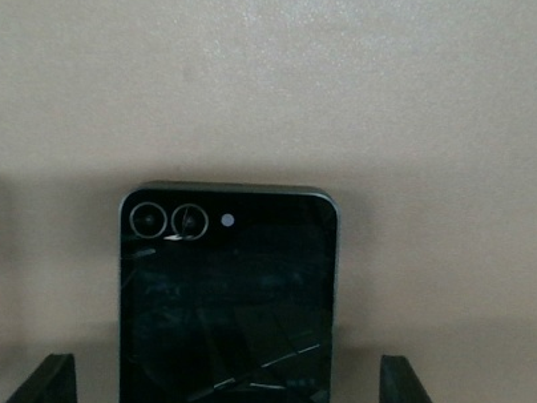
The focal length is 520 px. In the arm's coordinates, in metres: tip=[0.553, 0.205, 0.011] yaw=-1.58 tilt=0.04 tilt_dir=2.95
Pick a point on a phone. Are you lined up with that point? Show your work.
Phone: pixel (227, 265)
Where the gripper would land: (228, 364)
Offset right in the image ≈ 0.001 m
Offset up in the image ≈ 0.033 m
Image right, in the arm's axes = (cos(yaw), sin(yaw)) = (cos(-1.58), sin(-1.58)) = (-0.009, -1.000)
Image up, in the arm's axes = (-sin(yaw), cos(yaw)) = (1.000, -0.009)
Move = offset right × image right + offset up × image up = 0.001 × (-0.009, -1.000) + 0.033 × (1.000, -0.009) = (0.033, -0.001) m
Goal = tip + move = (0.553, 0.205) + (0.033, -0.001) = (0.586, 0.204) m
Distance to move = √(0.033² + (-0.001)²) = 0.033 m
Lined up (within 0.02 m)? 0.033 ≥ 0.02, so no
